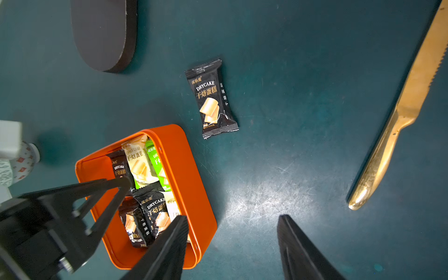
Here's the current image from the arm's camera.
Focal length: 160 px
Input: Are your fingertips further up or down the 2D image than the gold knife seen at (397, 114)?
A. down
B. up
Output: A.
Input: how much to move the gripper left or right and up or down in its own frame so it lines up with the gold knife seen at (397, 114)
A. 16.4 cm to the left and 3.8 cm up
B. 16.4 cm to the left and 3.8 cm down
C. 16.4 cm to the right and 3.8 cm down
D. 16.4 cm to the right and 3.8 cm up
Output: D.
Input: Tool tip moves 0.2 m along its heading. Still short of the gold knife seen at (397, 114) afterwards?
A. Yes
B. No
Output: B.
